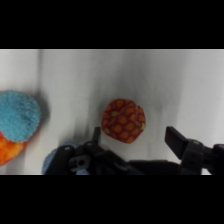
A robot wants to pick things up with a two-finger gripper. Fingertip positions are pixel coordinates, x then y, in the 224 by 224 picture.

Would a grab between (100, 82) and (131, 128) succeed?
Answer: No

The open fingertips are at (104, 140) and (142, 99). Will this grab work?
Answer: Yes

